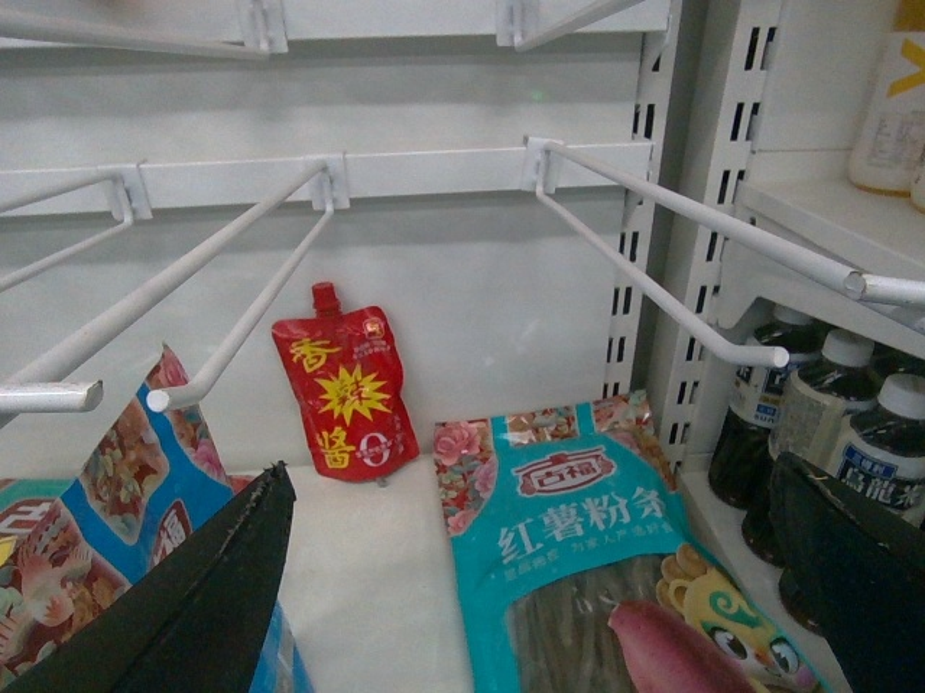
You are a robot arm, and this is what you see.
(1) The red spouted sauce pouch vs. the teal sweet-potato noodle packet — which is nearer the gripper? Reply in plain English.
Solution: Comparing the red spouted sauce pouch with the teal sweet-potato noodle packet, the fingertips are nearer to the teal sweet-potato noodle packet.
